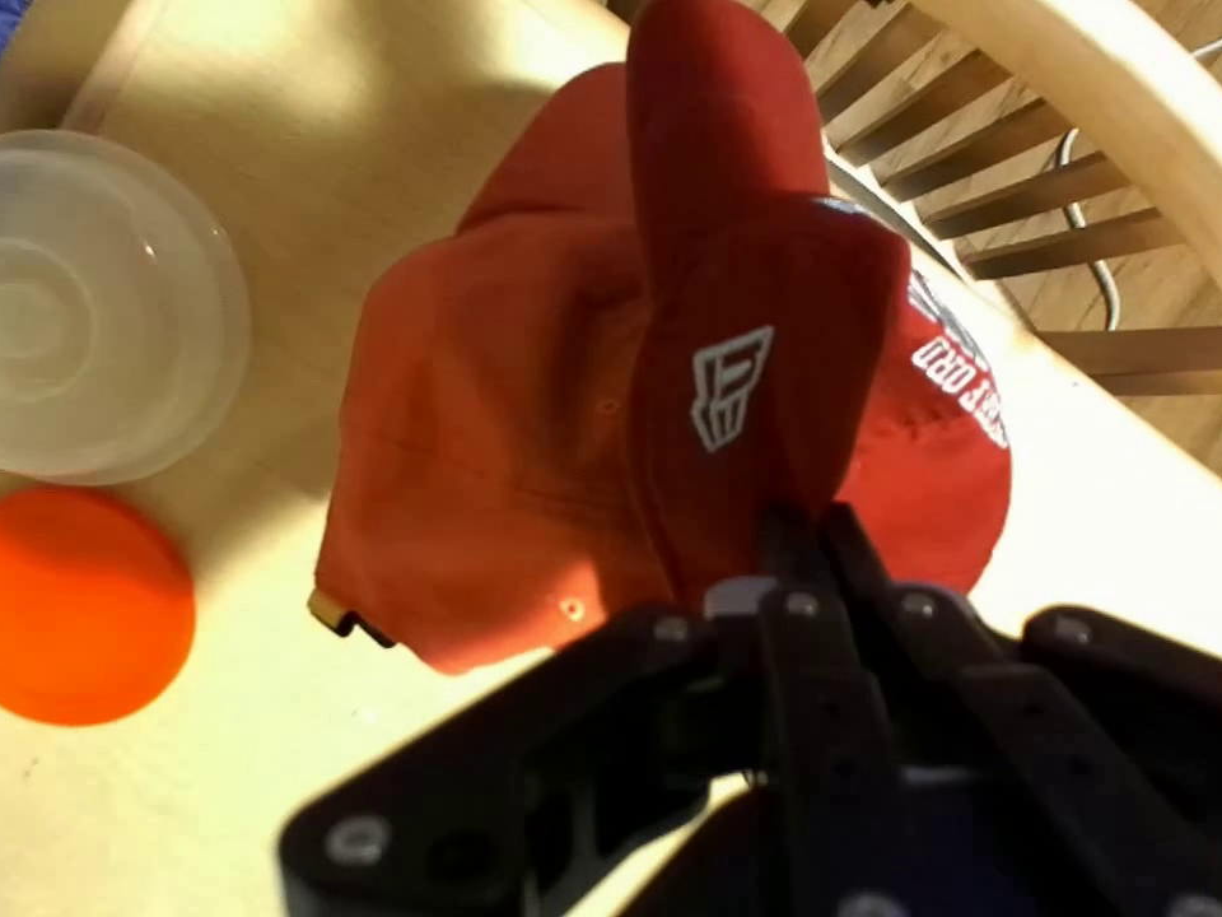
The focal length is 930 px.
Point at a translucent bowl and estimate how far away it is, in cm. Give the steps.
Pixel: (55, 306)
Endpoints: (24, 475), (88, 135)
Apparent size = √((88 − 24)² + (475 − 135)²) = 346 px
Physical size ≈ 19.1 cm
Distance = focal length × physical size ÷ apparent size = 930 × 19.1 ÷ 346 = 51.3 cm
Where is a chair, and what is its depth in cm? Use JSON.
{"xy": [1186, 142], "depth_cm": 45.7}
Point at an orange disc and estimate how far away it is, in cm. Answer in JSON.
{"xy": [64, 604], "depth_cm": 58.1}
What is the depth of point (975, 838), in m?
0.09
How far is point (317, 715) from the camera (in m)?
0.62
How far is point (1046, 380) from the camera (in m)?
0.58
